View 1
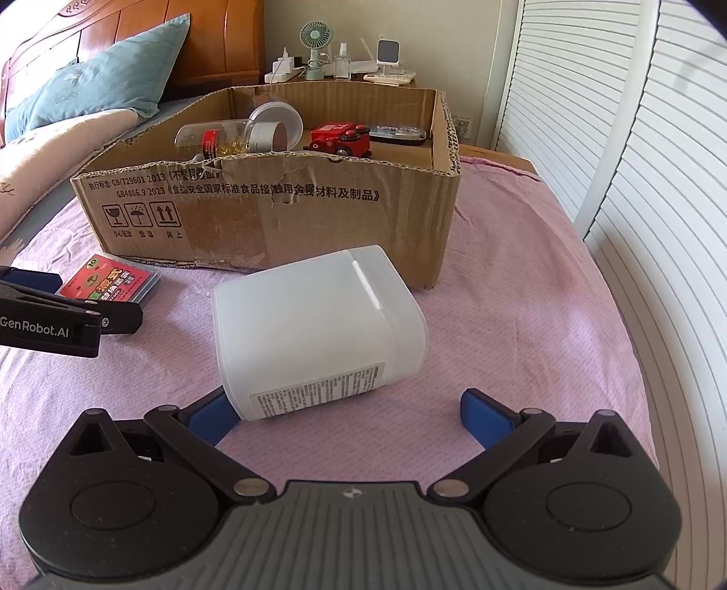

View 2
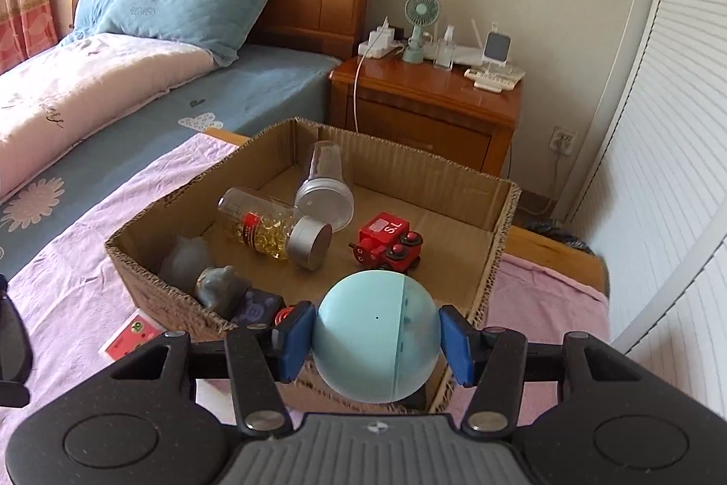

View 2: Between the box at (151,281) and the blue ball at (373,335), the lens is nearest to the blue ball.
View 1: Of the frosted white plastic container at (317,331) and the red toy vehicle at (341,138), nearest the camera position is the frosted white plastic container.
